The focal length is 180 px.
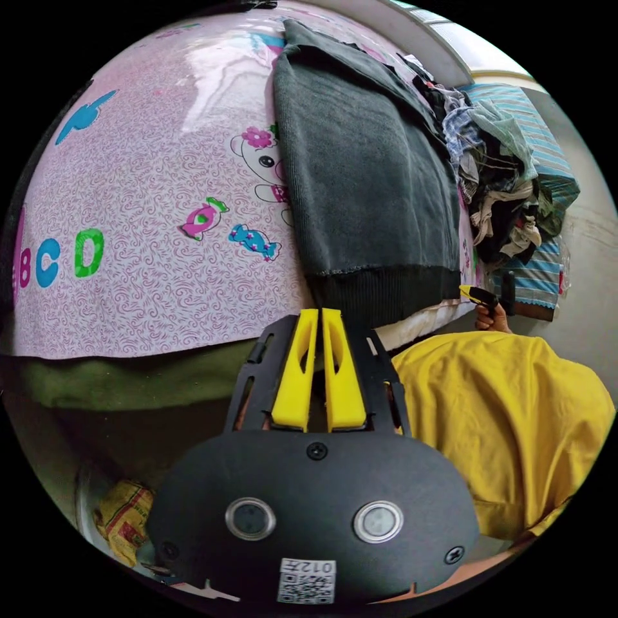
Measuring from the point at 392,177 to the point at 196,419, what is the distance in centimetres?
46.8

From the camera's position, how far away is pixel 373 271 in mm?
251

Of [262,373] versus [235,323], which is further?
[235,323]

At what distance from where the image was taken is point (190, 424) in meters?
0.174

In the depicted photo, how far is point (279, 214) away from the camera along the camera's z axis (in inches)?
7.36

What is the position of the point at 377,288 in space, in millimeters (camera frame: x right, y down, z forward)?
(100, -39, 260)

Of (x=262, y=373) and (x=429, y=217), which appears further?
(x=429, y=217)

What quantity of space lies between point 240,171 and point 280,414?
223mm

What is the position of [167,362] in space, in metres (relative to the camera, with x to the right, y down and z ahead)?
(-0.149, 0.050, 0.149)

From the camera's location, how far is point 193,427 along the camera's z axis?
0.176m

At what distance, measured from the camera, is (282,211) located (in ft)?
0.618

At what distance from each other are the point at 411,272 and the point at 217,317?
31.3 cm

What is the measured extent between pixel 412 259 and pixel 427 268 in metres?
0.106

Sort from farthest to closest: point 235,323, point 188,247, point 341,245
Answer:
point 341,245 → point 235,323 → point 188,247

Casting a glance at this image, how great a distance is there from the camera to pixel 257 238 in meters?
0.180

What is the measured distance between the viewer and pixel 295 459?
0.045 metres

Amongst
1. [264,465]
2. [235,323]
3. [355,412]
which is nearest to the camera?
[264,465]

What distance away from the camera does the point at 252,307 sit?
0.189 meters

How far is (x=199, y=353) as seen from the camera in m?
0.168

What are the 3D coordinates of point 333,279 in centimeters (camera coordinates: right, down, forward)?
(2.8, -4.3, 21.9)

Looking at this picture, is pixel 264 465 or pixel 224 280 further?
pixel 224 280

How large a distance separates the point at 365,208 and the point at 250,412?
27.5 centimetres

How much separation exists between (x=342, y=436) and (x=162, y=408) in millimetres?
226
